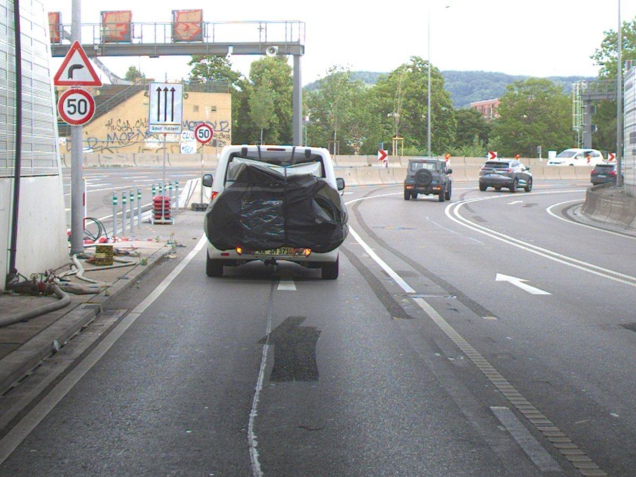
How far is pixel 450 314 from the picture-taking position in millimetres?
19376

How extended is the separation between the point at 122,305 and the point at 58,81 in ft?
15.5

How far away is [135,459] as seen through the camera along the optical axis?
31.8 ft

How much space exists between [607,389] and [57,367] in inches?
167

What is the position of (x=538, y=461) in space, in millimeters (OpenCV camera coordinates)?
(1190, 1193, 9818)

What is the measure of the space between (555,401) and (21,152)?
1004 centimetres

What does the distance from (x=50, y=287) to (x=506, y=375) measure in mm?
7987

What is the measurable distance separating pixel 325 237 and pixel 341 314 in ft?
14.1

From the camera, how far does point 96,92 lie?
29.1 m

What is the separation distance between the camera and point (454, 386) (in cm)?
1309

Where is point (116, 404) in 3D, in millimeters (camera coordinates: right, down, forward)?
(-1326, 1083, 12057)

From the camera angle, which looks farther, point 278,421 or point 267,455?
point 278,421

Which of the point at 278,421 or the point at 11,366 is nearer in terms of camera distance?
the point at 278,421

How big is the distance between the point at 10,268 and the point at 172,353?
18.2ft

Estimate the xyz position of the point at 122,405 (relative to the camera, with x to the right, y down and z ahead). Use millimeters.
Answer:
(-1268, 1072, 11863)

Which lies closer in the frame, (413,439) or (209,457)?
(209,457)

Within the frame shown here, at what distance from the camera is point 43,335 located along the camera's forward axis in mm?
16010

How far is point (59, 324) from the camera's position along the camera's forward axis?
55.7 feet

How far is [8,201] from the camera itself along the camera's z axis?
783 inches

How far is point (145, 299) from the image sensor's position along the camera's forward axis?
20863 mm

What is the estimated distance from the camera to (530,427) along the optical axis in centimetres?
1089

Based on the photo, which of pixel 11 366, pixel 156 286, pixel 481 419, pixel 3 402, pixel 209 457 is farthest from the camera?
pixel 156 286

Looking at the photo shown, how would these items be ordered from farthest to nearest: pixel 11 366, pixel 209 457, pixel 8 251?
pixel 8 251 → pixel 11 366 → pixel 209 457
